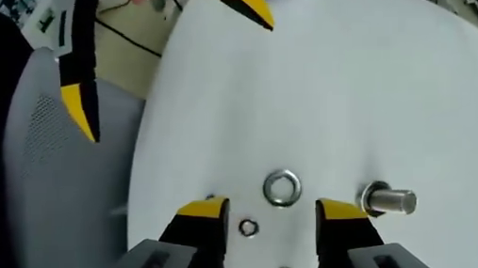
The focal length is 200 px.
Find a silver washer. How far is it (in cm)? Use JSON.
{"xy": [278, 175], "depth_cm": 18.3}
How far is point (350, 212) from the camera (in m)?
0.081
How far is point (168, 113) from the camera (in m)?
0.213
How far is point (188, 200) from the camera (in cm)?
17.9
